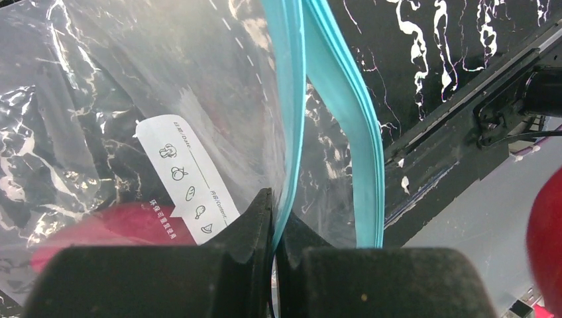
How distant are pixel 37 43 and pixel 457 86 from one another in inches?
16.18

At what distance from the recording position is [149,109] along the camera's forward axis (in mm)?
224

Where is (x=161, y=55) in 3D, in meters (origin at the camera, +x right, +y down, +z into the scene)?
(-0.087, -0.080, 0.216)

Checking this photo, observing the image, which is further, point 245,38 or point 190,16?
point 245,38

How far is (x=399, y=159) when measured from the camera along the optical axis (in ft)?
1.141

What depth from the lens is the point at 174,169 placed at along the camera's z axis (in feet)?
0.807

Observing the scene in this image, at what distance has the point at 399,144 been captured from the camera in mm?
338

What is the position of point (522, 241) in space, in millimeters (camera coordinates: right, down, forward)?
(461, 149, 528)

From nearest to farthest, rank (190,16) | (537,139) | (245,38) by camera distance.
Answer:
1. (190,16)
2. (245,38)
3. (537,139)

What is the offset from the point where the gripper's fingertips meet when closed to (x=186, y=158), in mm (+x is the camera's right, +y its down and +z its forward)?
(-75, -21, 98)

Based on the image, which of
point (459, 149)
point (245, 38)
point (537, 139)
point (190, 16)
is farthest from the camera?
point (537, 139)

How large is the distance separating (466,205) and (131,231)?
1.463ft

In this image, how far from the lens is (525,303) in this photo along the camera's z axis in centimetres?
61.0

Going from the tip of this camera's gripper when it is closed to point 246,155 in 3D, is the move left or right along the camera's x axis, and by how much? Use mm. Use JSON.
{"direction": "left", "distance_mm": 25}

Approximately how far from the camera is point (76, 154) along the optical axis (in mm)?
214

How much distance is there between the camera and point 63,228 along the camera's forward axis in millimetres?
225

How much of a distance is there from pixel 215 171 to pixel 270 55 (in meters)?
0.113

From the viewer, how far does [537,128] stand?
42.9 centimetres

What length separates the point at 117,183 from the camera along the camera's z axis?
0.231 m

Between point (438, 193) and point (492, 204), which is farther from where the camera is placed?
point (492, 204)

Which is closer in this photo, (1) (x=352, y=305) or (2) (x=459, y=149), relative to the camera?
(1) (x=352, y=305)

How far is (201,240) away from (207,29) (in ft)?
0.615

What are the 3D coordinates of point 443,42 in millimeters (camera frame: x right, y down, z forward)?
(188, -134, 317)

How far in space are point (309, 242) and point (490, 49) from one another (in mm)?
404

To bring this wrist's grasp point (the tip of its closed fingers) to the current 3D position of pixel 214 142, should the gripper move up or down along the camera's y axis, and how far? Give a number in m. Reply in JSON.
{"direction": "up", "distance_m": 0.035}

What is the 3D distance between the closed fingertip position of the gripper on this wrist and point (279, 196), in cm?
2.4

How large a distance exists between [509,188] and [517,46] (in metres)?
0.223
